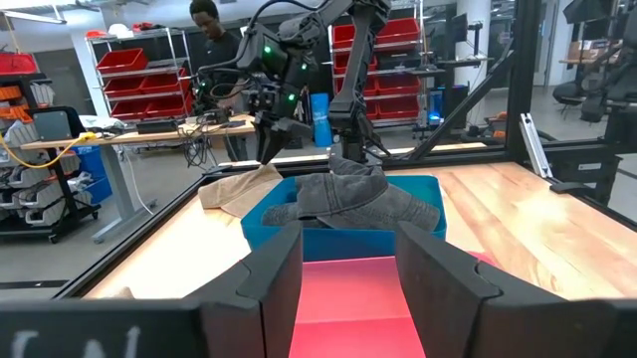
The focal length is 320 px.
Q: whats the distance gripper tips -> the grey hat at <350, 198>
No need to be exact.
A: roughly 28 centimetres
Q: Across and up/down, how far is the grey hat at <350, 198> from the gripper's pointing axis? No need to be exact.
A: right: 2 centimetres, down: 10 centimetres
